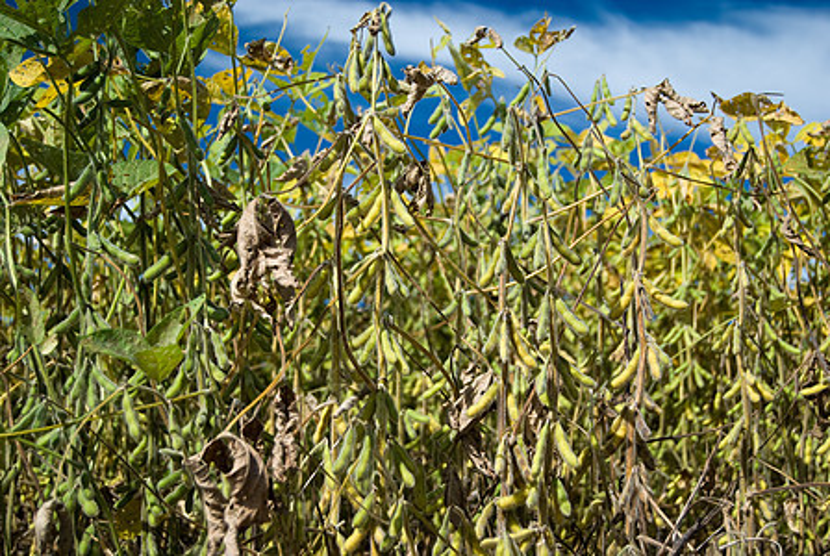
Answer this for the image: point (86, 375) closer to the camera than the yellow leaf at (745, 106)? Answer yes or no.
=> yes
How far is the yellow leaf at (745, 106) to point (86, 375)? I need it in millimetres.
=> 782 mm
ok so point (62, 34) and point (708, 225), which one is further away from the camera in this shot
=> point (708, 225)
What's the distance to point (0, 75) from the camera position? I need it in millimetres.
=> 1106 mm
Point (0, 75) from point (708, 225), distance? I need it in millimetres.
=> 1078 mm
